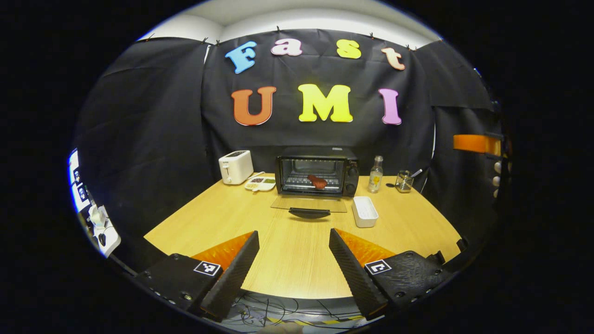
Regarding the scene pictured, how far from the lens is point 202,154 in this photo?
35.44 inches

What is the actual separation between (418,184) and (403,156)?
12.46 inches

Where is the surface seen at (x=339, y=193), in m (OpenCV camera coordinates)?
(0.185, 0.109, 0.590)

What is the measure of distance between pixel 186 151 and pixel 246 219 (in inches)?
28.03

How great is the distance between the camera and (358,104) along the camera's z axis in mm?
803

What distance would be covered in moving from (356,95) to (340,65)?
274 mm

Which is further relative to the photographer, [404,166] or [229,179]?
[404,166]

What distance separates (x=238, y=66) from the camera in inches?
29.38

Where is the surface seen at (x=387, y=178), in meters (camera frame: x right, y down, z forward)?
(0.550, 0.052, 0.765)

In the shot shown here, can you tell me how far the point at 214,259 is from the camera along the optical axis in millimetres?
80

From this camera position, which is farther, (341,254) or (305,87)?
(305,87)

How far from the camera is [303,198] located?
0.612m

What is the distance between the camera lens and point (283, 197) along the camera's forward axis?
625 mm

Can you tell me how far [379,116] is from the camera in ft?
2.595

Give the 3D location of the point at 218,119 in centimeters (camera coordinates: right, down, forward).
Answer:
(-53.0, -40.0, 86.4)

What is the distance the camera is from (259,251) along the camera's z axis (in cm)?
33.5

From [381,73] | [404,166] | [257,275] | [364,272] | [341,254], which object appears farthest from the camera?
[404,166]

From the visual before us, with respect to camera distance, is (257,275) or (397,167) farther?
(397,167)

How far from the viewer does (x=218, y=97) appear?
808mm

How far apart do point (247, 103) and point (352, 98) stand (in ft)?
2.249

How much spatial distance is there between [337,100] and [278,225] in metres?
0.851

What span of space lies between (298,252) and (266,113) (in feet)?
2.853

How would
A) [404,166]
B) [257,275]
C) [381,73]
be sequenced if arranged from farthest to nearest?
[404,166] → [381,73] → [257,275]
